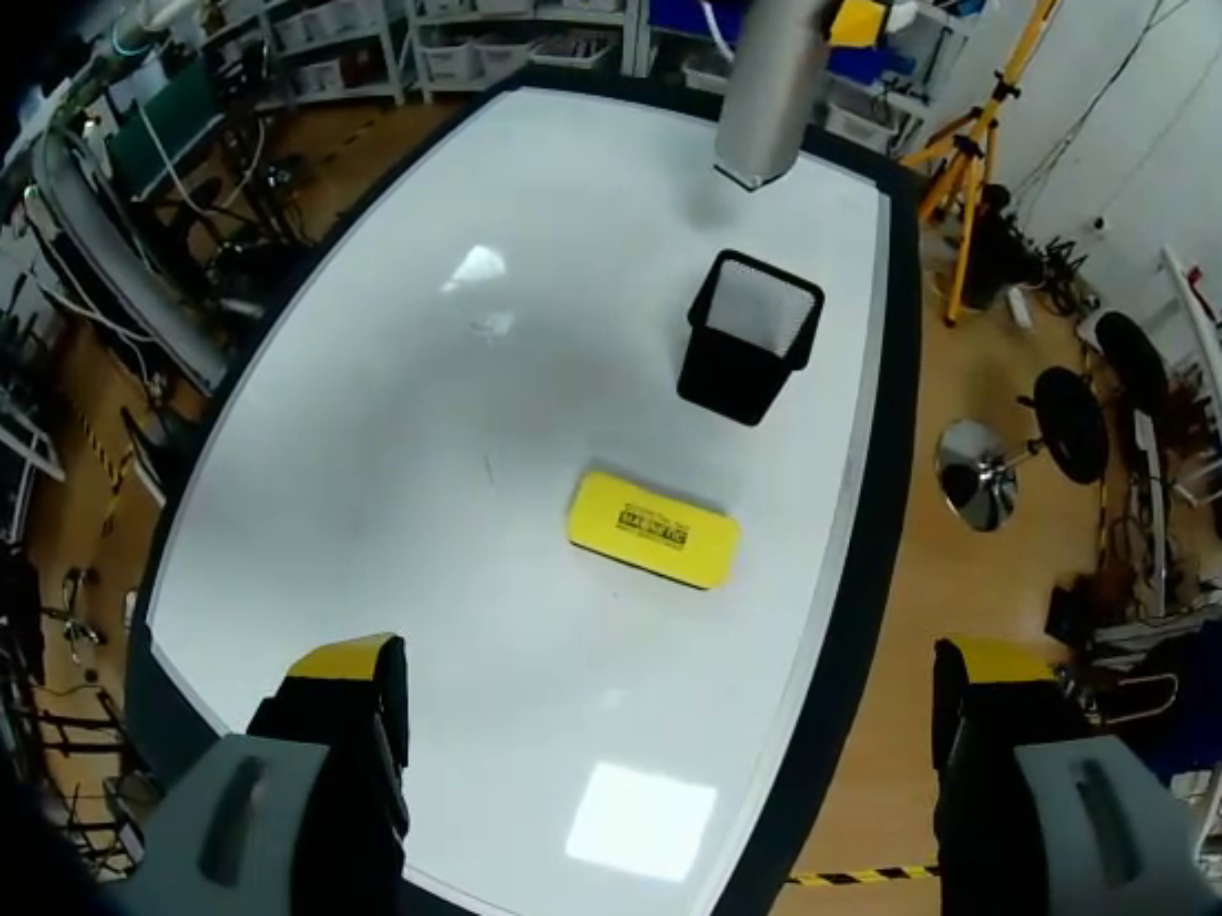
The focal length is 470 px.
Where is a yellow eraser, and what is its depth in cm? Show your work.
Location: (626, 522)
Opposite edges: (573, 503), (729, 558)
Size in pixels = √((729 - 573)² + (558 - 503)²) = 165 px
True size ≈ 10.9 cm
Distance = focal length × true size / size in pixels = 470 × 10.9 / 165 = 31.0 cm
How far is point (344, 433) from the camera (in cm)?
32.5
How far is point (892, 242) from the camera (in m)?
0.485
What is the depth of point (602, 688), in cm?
28.2
